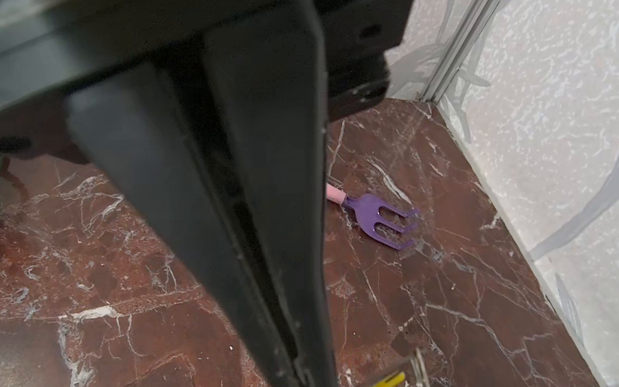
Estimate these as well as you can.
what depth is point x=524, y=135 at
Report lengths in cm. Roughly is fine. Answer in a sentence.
Point x=524, y=135 is at a depth of 63 cm.
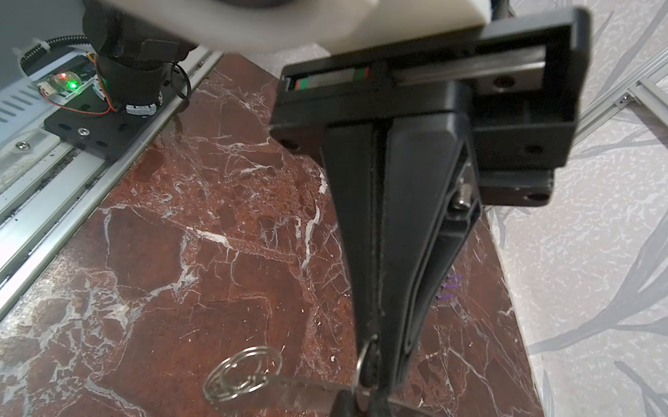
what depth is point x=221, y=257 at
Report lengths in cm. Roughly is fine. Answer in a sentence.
Point x=221, y=257 is at a depth of 37 cm.
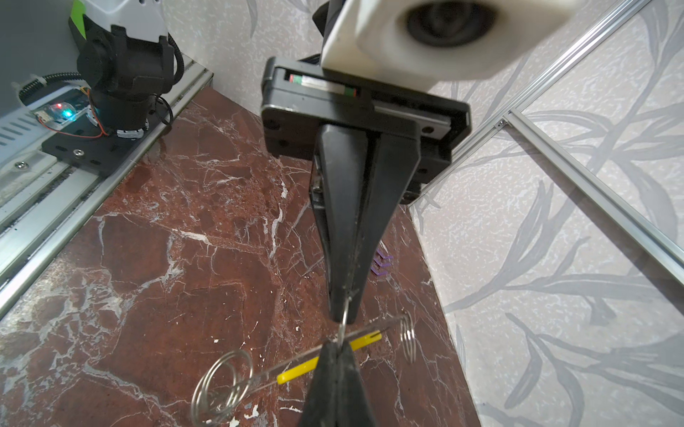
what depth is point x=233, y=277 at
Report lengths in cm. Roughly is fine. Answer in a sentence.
Point x=233, y=277 is at a depth of 35 cm.
